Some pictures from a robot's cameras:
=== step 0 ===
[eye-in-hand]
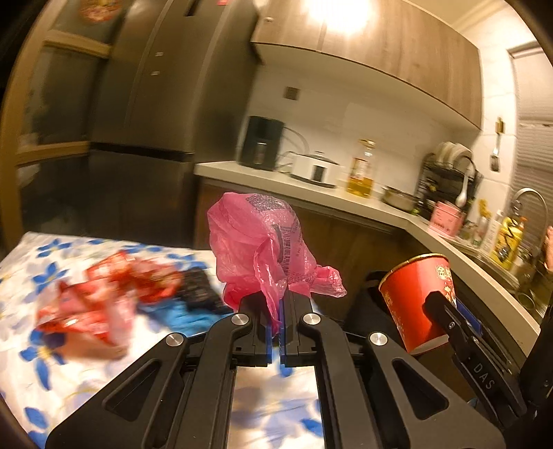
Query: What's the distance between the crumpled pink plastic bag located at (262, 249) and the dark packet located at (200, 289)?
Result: Roughly 217 mm
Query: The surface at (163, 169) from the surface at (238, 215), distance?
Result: Roughly 828 mm
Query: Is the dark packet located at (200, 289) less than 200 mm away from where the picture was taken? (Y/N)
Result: N
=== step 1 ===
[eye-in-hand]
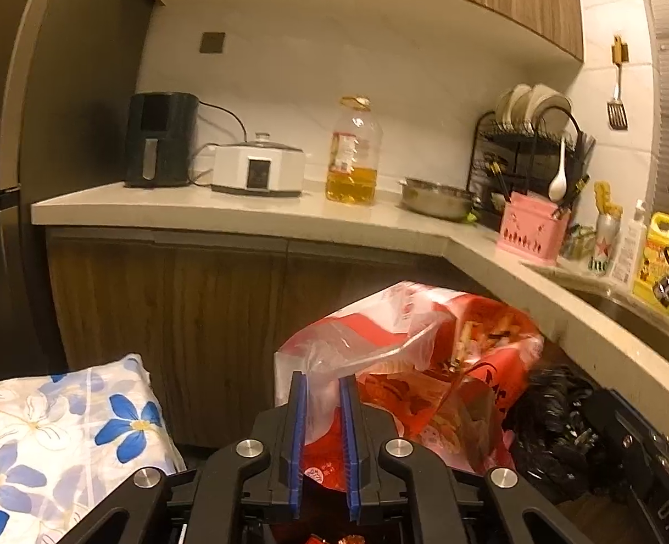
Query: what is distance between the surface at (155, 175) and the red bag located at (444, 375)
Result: Roughly 971 mm
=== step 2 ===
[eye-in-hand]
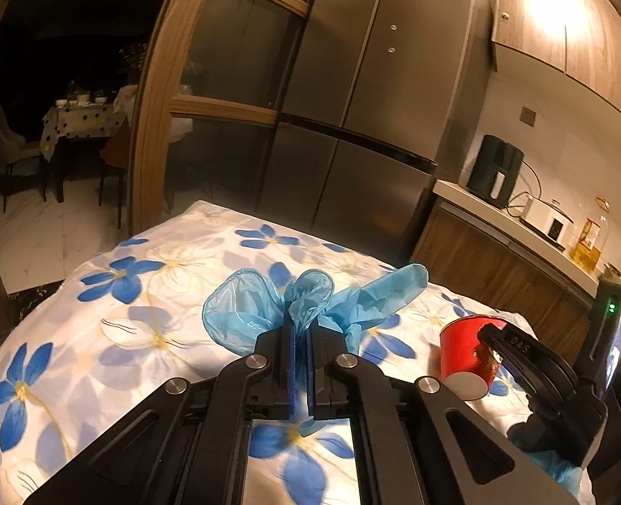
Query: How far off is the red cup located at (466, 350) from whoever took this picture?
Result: Roughly 213 mm
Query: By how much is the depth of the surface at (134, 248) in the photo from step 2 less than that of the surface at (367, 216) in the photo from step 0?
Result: 570 mm
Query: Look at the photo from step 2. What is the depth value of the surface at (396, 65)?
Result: Roughly 680 mm
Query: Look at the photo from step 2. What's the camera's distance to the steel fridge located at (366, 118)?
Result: Roughly 811 mm
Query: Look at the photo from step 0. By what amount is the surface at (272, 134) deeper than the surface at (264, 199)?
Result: Roughly 1010 mm
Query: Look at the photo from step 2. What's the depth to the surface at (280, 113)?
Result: Roughly 1072 mm
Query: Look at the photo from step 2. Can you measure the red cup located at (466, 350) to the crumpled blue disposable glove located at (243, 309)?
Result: Roughly 217 mm
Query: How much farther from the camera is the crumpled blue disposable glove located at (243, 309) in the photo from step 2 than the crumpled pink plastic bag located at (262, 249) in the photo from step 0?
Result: 28 mm
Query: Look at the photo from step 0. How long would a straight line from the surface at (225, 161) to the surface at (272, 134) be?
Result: Roughly 321 mm
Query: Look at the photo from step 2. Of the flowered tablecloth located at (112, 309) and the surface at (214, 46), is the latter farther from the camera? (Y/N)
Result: Y
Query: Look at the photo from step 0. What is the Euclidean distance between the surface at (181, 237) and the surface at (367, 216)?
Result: Roughly 832 mm
